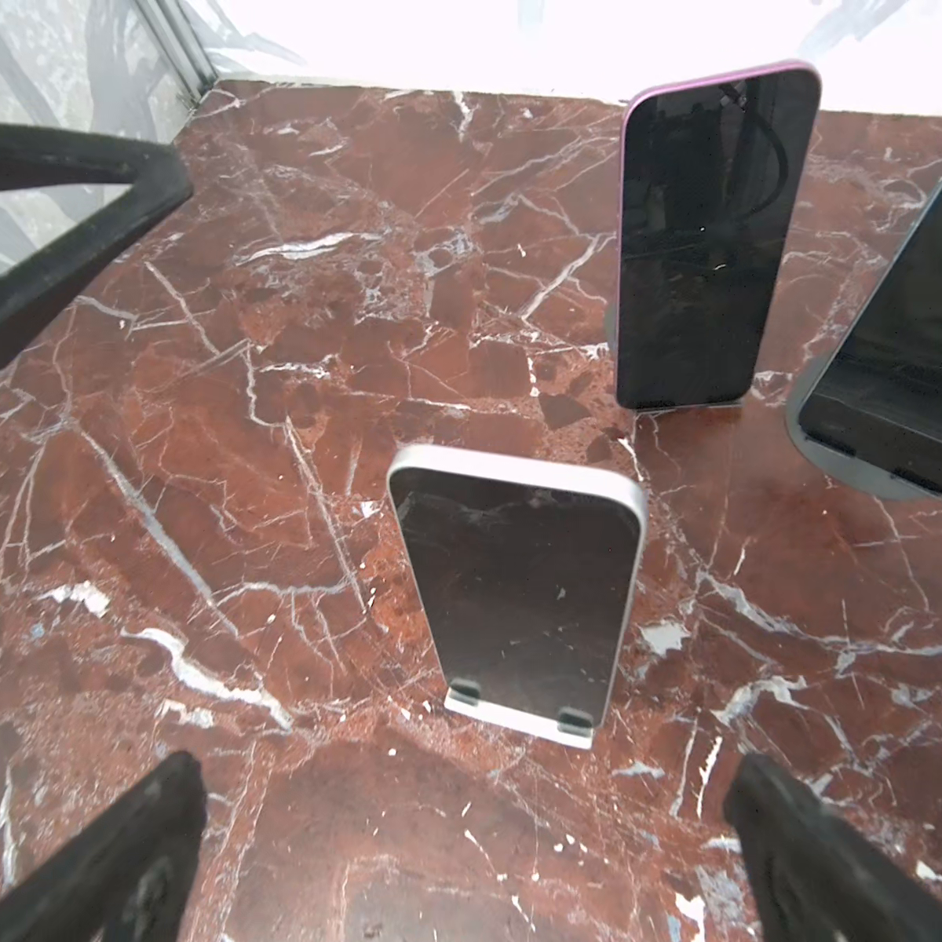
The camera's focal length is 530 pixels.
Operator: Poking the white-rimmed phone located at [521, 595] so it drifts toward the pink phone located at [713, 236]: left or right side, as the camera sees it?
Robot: left
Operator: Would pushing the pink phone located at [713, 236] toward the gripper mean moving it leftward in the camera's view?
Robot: yes
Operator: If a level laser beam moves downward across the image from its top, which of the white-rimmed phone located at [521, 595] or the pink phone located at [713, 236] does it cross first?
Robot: the pink phone
